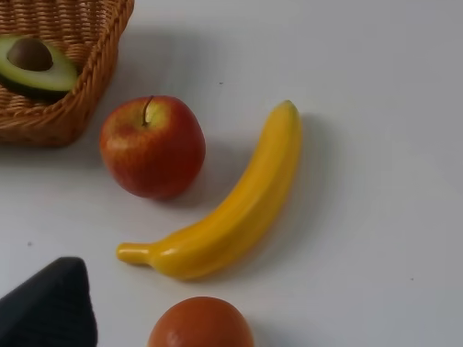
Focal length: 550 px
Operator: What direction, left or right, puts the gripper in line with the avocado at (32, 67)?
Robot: left
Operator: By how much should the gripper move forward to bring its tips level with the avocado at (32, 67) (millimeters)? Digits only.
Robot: 368
